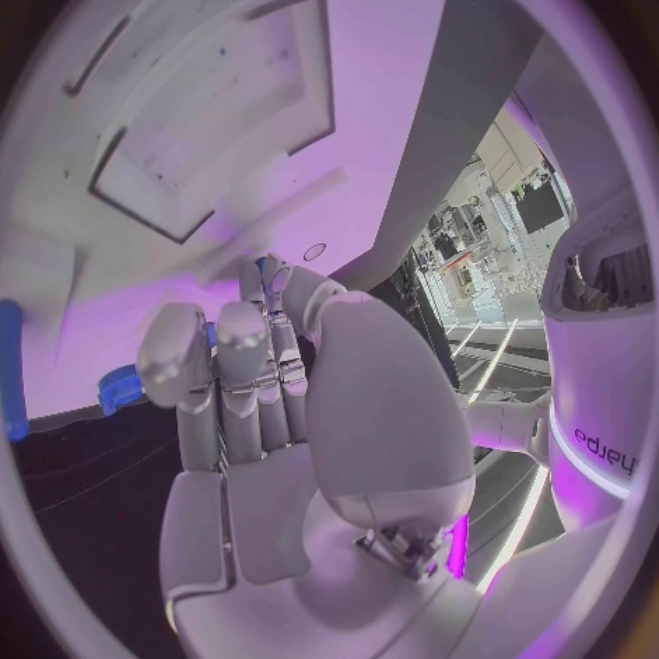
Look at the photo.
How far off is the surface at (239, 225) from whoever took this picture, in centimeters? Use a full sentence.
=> Measured from the camera, the surface at (239, 225) is 9 cm away.
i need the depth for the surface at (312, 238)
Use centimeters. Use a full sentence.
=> From the viewpoint of this photo, the surface at (312, 238) is 15 cm away.
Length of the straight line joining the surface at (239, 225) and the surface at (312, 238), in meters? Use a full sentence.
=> The vector from the surface at (239, 225) to the surface at (312, 238) has a length of 0.07 m.
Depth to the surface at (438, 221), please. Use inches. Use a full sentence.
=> The range from the camera to the surface at (438, 221) is 97 in.
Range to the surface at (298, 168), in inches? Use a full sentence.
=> The camera sees the surface at (298, 168) at a depth of 3 in.
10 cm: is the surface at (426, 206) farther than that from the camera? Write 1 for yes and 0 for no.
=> 1
